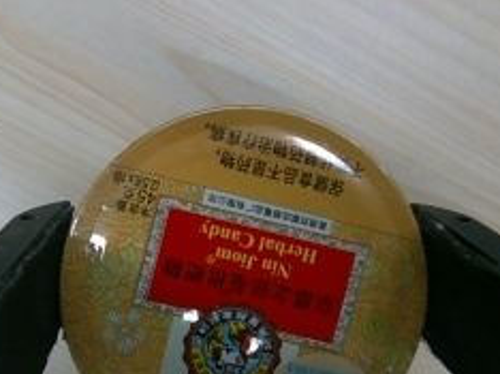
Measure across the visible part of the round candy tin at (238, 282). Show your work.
Actual span ≈ 6.1 cm
Edge pixels: (63, 282), (424, 282)
Span in the image = 424 - 63 = 361 px
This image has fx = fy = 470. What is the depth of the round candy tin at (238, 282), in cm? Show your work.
Depth = focal length * actual span / span in the image = 470 * 6.1 / 361 = 7.9 cm
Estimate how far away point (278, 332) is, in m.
0.08
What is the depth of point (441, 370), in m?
0.16
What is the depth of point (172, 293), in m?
0.08
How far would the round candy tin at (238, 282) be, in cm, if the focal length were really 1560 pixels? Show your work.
Depth = focal length * actual span / span in the image = 1560 * 6.1 / 361 = 26.4 cm
